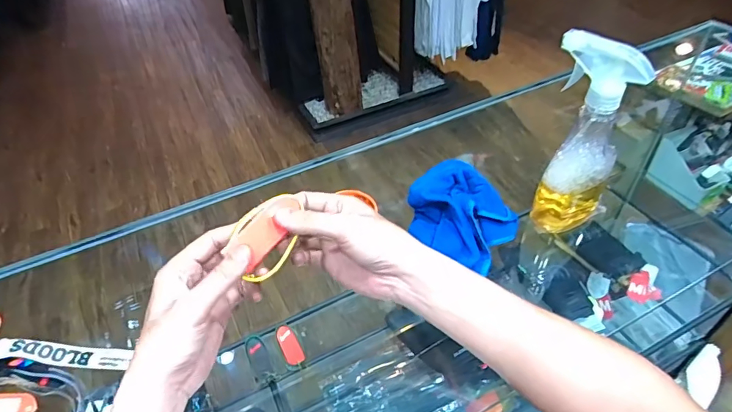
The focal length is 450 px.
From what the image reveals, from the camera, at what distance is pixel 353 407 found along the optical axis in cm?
100.7

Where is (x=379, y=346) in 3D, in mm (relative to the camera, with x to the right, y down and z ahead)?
(31, 332, 1063)

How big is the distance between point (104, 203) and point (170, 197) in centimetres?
34.6

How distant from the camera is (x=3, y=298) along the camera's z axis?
1.801 metres

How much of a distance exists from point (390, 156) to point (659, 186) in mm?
1498

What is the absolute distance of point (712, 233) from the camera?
39.59 inches

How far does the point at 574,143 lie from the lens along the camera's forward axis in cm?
47.4

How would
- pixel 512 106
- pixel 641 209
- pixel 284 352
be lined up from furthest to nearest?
pixel 512 106 > pixel 641 209 > pixel 284 352

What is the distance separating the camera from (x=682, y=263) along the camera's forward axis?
43.13 inches

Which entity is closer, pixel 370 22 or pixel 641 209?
pixel 641 209

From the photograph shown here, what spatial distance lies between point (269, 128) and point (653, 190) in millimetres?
2139

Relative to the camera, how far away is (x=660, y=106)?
43.78 inches

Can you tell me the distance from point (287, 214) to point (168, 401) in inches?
6.39

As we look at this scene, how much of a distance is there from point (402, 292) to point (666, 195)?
980 millimetres

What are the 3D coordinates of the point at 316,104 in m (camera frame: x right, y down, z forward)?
(-0.295, -0.607, 2.705)

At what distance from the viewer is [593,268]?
96.2 centimetres

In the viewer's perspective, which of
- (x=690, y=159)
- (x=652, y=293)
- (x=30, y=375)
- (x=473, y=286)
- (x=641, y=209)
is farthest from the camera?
(x=641, y=209)

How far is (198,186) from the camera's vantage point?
2390mm

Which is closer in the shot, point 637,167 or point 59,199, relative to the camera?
point 637,167

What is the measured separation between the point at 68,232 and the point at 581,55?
8.035ft

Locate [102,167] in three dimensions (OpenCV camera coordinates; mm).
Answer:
(-1501, -218, 2572)

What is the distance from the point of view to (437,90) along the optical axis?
9.347 ft
